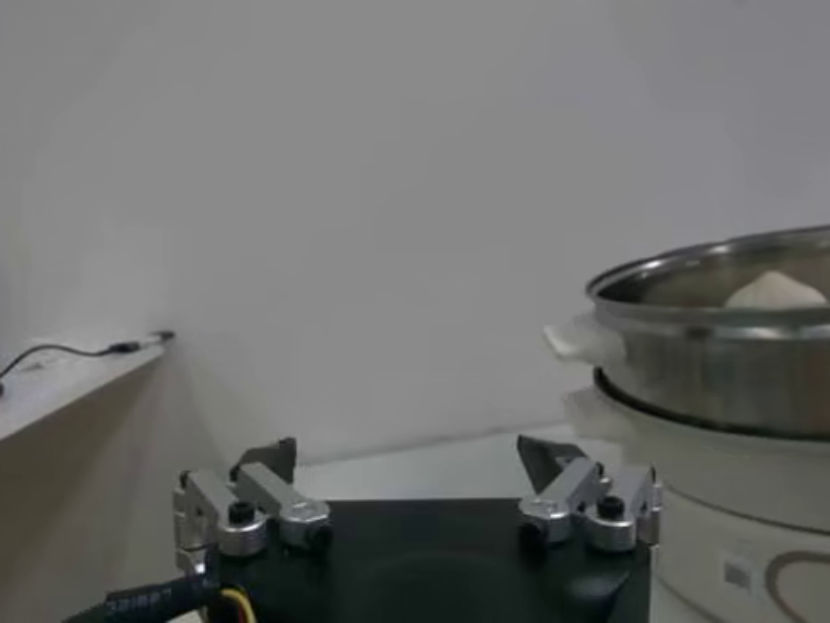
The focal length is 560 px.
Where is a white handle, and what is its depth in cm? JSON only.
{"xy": [583, 341], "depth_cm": 39.3}
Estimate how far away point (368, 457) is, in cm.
76.0
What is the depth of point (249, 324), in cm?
76.4
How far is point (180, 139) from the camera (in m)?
0.725
